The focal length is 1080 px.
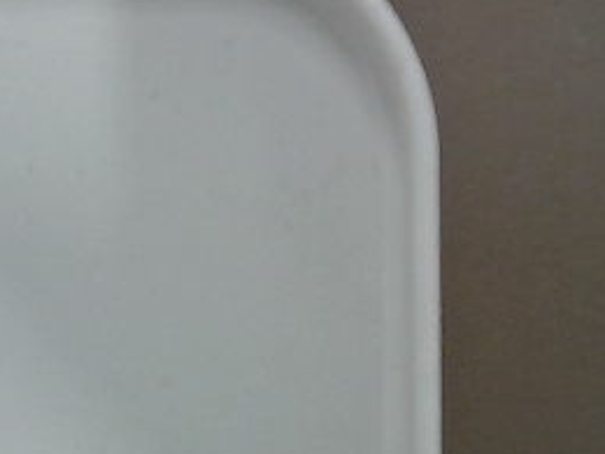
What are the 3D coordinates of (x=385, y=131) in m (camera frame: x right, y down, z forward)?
(0.015, -0.017, 0.189)

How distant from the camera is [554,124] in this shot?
0.192m

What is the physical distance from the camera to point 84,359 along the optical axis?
0.198 m

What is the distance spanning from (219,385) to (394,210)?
0.043 meters

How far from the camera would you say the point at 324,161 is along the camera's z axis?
0.623 feet

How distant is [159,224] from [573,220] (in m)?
0.074

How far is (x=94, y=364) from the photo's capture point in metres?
0.197

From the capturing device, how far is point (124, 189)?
0.196 metres

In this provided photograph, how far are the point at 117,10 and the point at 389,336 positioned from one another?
77mm

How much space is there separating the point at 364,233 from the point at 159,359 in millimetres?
43

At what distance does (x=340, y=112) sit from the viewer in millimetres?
190

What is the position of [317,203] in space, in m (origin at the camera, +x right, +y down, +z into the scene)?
(0.003, -0.004, 0.190)

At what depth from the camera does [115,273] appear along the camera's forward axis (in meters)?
0.196

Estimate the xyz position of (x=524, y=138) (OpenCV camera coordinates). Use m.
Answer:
(0.040, -0.016, 0.194)

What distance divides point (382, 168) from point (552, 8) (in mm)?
43

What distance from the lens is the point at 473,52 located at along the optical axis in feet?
0.641

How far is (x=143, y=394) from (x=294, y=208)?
43mm

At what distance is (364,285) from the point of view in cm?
18.9
